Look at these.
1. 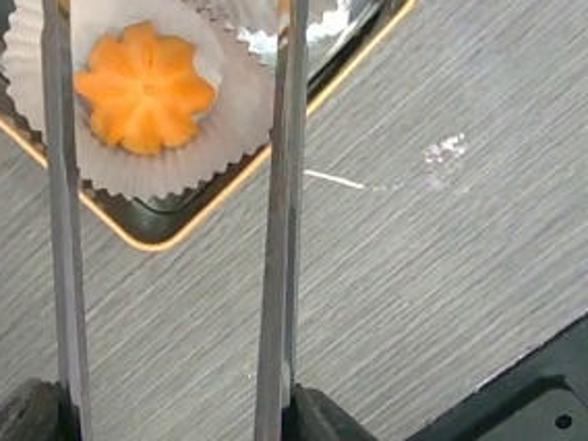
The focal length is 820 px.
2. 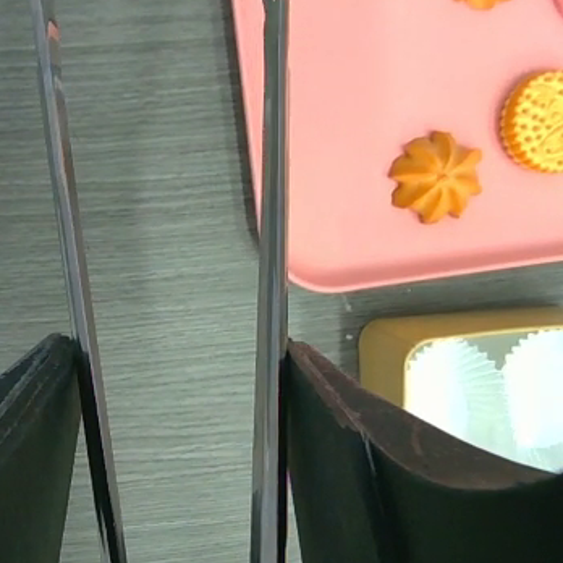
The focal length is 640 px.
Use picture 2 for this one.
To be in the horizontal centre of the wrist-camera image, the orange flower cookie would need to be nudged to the left.
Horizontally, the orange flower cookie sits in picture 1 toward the left.
